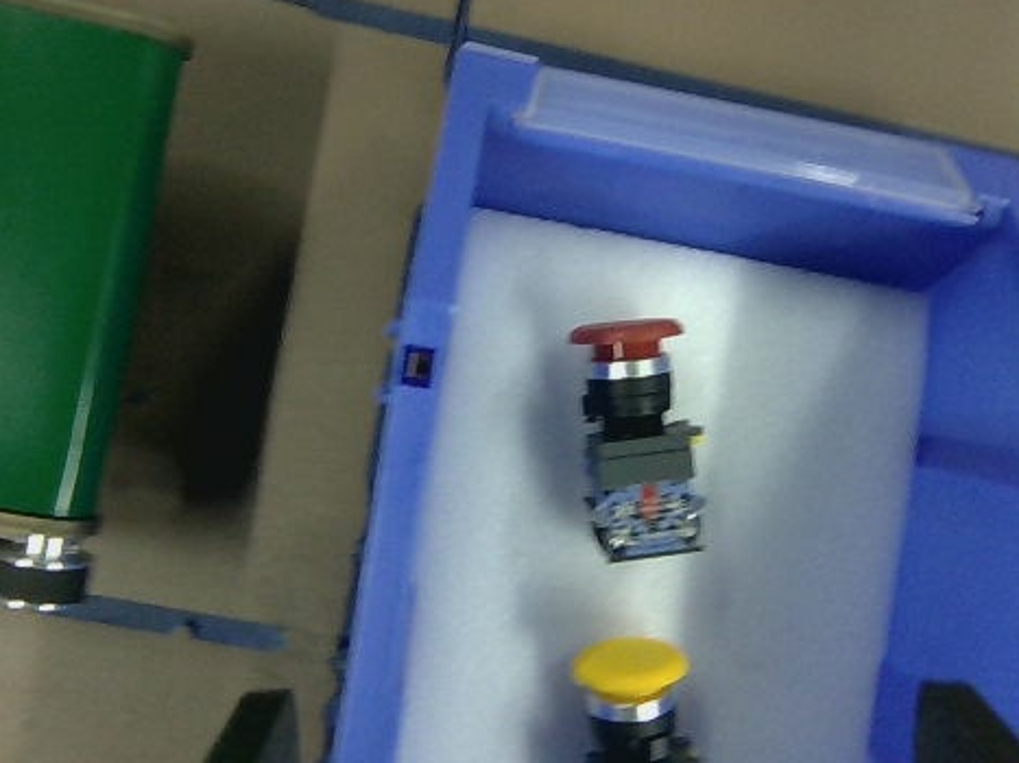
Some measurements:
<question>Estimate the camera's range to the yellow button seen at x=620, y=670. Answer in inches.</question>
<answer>13.1 inches</answer>
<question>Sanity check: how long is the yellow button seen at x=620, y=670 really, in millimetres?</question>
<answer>38 millimetres</answer>
